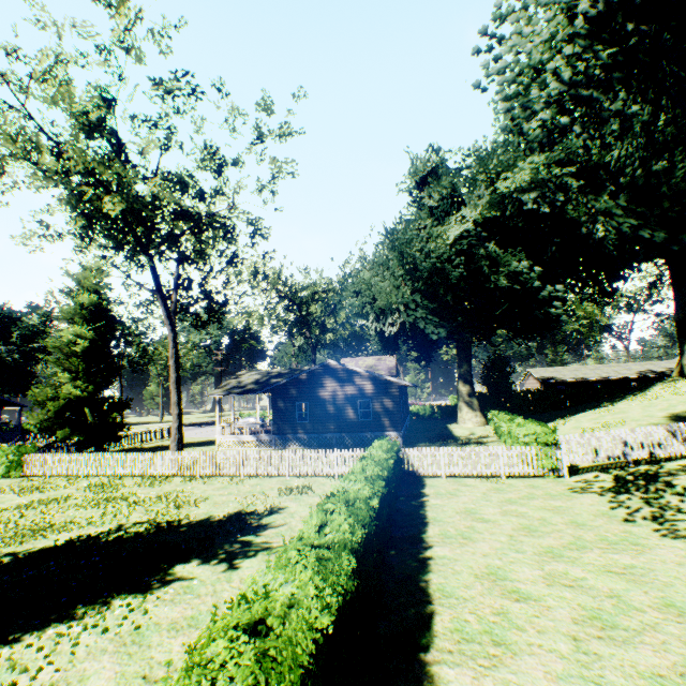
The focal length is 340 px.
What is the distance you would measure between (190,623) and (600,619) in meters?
7.28

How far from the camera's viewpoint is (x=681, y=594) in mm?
6453

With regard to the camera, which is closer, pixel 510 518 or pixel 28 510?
pixel 510 518

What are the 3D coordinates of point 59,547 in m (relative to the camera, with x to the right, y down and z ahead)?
(-8.32, 5.99, 10.06)

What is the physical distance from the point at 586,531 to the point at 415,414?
131ft

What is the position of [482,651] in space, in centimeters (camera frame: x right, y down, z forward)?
(217, 477, 531)

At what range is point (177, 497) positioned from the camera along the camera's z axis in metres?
14.5

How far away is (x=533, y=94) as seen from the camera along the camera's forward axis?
10195 mm

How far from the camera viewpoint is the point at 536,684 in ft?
15.3

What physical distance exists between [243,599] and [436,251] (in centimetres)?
2278

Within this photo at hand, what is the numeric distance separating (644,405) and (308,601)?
28.5 m

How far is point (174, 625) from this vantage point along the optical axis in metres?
6.30

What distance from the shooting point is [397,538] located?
9.52m

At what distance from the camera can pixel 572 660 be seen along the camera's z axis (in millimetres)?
5043

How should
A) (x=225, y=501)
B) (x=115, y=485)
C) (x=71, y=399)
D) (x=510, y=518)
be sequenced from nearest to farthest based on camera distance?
(x=510, y=518) < (x=225, y=501) < (x=115, y=485) < (x=71, y=399)

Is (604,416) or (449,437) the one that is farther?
(449,437)

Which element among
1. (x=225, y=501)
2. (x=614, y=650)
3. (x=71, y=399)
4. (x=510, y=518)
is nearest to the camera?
(x=614, y=650)

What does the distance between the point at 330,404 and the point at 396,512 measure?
15453 millimetres

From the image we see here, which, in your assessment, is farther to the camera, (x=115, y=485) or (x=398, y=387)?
(x=398, y=387)

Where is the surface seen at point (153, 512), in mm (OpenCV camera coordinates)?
(-7076, 6354, 12828)

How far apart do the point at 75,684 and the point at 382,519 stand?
5823mm

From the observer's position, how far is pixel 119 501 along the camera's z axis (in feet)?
47.4

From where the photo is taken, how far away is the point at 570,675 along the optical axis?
4785 mm
